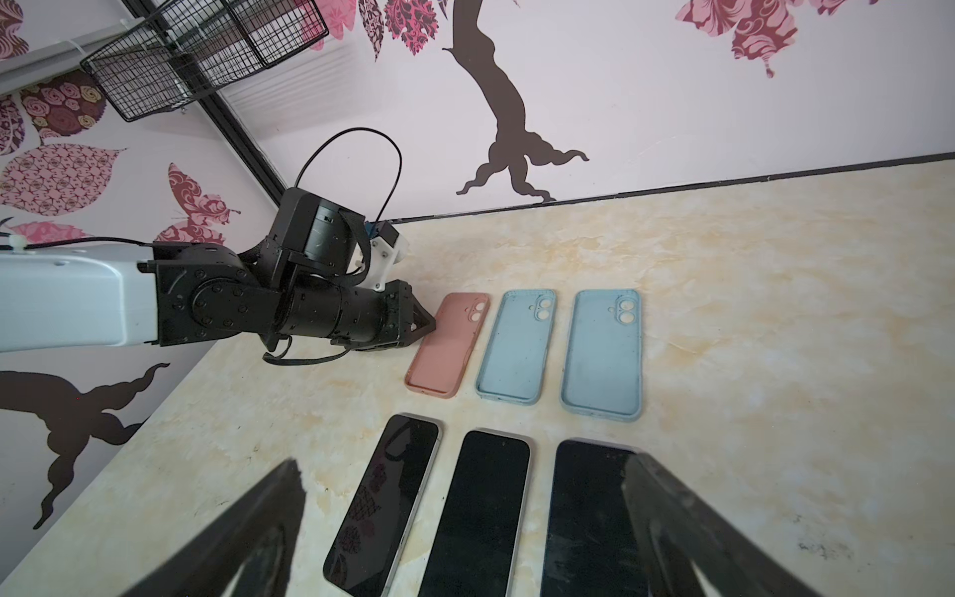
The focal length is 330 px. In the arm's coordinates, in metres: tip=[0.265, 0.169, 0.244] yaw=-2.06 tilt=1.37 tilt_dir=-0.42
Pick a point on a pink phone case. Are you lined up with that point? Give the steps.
Pink phone case: pixel (435, 371)
Going straight down, the gripper lands: below the picture
Offset right in the picture ≈ -0.114 m
Offset up in the picture ≈ 0.223 m
Picture right, in the arm's axes = (cos(yaw), sin(yaw)) = (cos(-2.06), sin(-2.06)) = (-0.470, -0.883)
Picture up, in the arm's axes = (-sin(yaw), cos(yaw)) = (0.883, -0.470)
Move = offset right * picture right + offset up * picture up = -0.114 * (-0.470, -0.883) + 0.223 * (0.883, -0.470) = (0.250, -0.004) m
New position = tip + move = (0.265, 0.169) + (0.250, -0.004) = (0.515, 0.165) m
Distance to move = sqrt(0.250^2 + (-0.004)^2) = 0.250 m
Lined up (within 0.02 m)? 0.250 >= 0.02, so no
